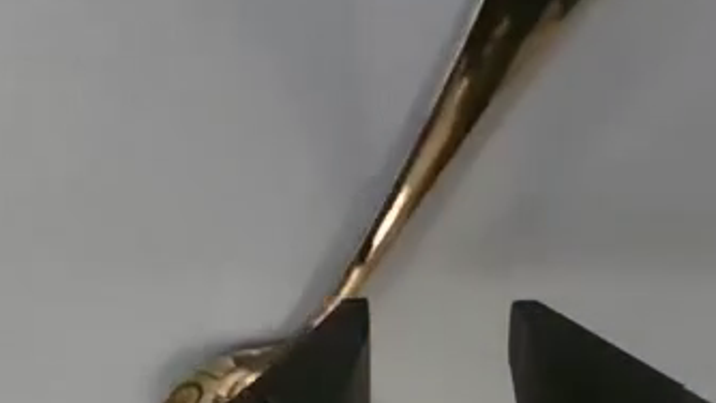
<question>Estimate the distance from the camera to the spoon seen at (464, 95). In centimeters, please.</question>
<answer>10.1cm.</answer>
<question>How far away from the viewer does the spot at pixel (537, 174) sit? In centimeters, please.</question>
<answer>11.1cm.</answer>
<question>Check whether the distance from the camera to the spot at pixel (659, 226) is below 7.9cm.</question>
<answer>No.</answer>
<question>Nearer to camera: the spot at pixel (11, 260), or the spot at pixel (519, 341)?</question>
<answer>The spot at pixel (519, 341).</answer>
<question>Guess how far the spot at pixel (266, 95) is from the lens. In centimeters, please.</question>
<answer>10.2cm.</answer>
<question>Not the pixel distance, the real one: how far is the spot at pixel (537, 174) from the spot at pixel (335, 354)? In centimeters, please.</question>
<answer>4.7cm.</answer>
<question>Need depth of the spot at pixel (335, 354) from the camera. In centimeters, please.</question>
<answer>8.3cm.</answer>
